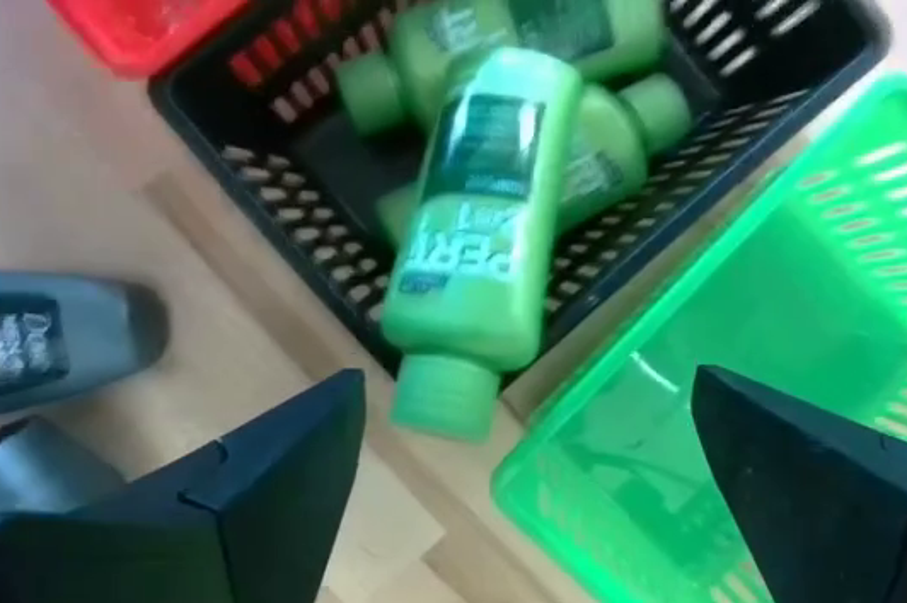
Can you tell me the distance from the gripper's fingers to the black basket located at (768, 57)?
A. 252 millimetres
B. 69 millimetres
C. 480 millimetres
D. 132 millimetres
D. 132 millimetres
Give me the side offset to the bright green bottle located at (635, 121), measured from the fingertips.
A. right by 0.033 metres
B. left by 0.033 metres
A. right by 0.033 metres
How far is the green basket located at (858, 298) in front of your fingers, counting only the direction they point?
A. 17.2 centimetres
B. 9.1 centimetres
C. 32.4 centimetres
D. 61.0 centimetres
B. 9.1 centimetres
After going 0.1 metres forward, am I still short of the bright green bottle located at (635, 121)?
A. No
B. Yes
A. No
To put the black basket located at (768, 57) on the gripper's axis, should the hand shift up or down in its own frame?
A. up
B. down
A. up
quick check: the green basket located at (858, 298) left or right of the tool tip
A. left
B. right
B. right
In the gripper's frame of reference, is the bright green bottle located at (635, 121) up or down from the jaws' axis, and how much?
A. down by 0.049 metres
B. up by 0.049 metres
B. up by 0.049 metres
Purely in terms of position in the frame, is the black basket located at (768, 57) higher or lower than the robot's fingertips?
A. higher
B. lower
A. higher
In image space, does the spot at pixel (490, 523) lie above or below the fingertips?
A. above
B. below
B. below
